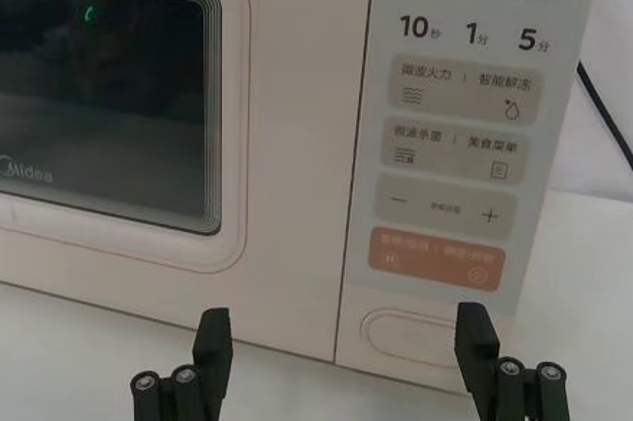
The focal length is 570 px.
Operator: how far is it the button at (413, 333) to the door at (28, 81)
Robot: 228 millimeters
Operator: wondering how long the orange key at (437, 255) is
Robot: 59 millimeters
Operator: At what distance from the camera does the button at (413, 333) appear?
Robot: 272 millimeters
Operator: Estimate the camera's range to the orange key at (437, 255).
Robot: 254 millimeters
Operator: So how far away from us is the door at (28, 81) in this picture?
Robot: 285 millimeters
